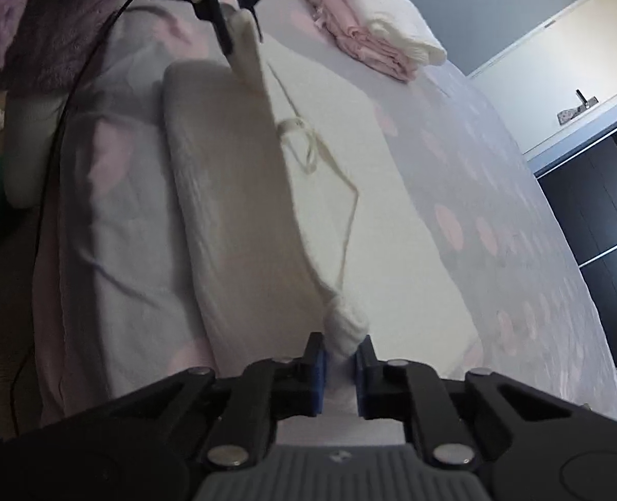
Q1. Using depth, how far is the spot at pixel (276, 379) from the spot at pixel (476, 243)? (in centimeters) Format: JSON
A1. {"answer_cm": 52.0}

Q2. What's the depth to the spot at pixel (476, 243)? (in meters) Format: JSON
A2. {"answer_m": 0.542}

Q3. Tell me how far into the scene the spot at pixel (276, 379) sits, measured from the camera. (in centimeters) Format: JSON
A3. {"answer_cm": 9.4}

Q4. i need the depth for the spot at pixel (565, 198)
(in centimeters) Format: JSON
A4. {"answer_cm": 214.5}

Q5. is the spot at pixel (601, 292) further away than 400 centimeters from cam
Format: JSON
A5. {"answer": false}

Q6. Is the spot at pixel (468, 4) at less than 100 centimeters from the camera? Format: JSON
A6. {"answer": false}

